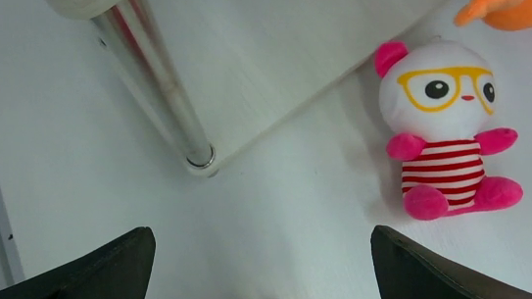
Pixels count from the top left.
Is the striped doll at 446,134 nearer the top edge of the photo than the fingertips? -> Yes.
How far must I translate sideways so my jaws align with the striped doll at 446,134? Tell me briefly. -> 186 millimeters right, more or less.
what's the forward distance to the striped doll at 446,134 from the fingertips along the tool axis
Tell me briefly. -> 209 millimeters.
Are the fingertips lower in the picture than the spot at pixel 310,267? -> No.
